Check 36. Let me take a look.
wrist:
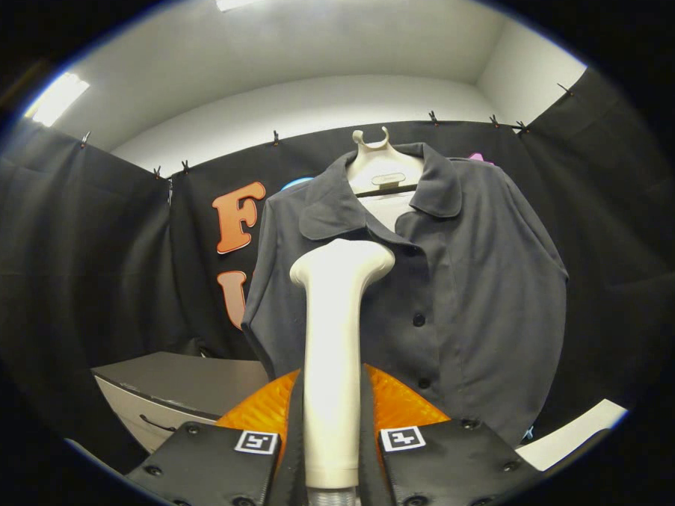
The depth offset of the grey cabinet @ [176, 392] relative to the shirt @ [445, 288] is 5.4 centimetres.
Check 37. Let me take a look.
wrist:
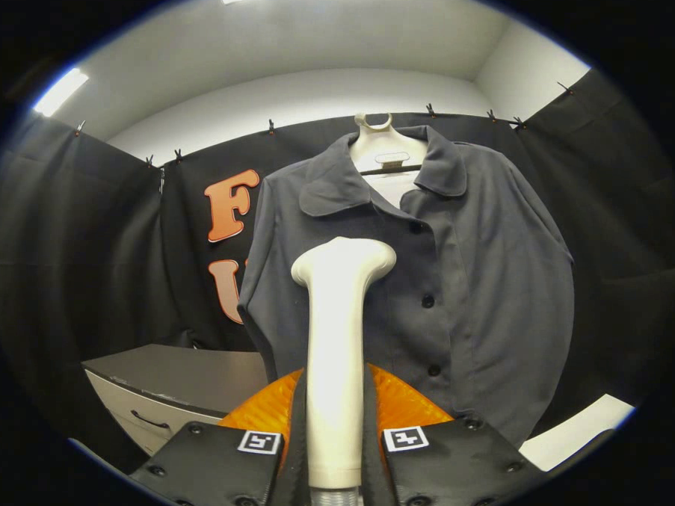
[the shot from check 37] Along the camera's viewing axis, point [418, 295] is 28.5 centimetres out.
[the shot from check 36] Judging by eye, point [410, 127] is 117.2 centimetres from the camera.
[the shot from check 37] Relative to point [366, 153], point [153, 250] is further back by 70.6 centimetres.
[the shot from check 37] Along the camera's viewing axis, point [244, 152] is 122.6 centimetres out.
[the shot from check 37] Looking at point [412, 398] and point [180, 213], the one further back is point [180, 213].
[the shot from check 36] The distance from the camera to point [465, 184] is 36.0 centimetres.
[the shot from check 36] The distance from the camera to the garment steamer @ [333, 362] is 11.1 centimetres.
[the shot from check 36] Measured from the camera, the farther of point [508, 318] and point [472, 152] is point [472, 152].
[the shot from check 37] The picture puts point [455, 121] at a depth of 111.4 centimetres.
